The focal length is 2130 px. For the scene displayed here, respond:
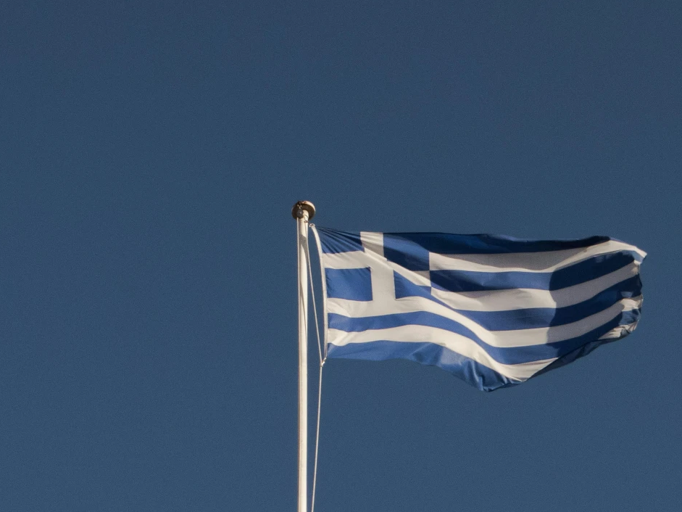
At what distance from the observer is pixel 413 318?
2014 cm

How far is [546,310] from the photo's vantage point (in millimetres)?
20477

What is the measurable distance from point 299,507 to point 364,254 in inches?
117

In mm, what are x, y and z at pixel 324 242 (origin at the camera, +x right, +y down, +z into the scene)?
(-159, -128, 20377)

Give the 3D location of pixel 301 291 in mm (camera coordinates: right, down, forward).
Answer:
(-363, 334, 19754)

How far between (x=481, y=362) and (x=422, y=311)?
748 millimetres

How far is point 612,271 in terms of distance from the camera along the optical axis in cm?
2059

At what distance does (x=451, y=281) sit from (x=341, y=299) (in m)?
1.14

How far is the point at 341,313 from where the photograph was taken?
2001 cm

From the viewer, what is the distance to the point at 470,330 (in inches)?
800

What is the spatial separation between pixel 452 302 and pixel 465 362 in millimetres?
611

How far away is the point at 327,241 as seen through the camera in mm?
20393

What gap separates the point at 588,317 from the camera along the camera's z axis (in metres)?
20.4

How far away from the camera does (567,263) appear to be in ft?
67.6

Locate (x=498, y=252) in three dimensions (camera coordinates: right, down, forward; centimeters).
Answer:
(153, -3, 2062)

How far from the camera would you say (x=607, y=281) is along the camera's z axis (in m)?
20.5

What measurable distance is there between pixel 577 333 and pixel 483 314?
36.1 inches
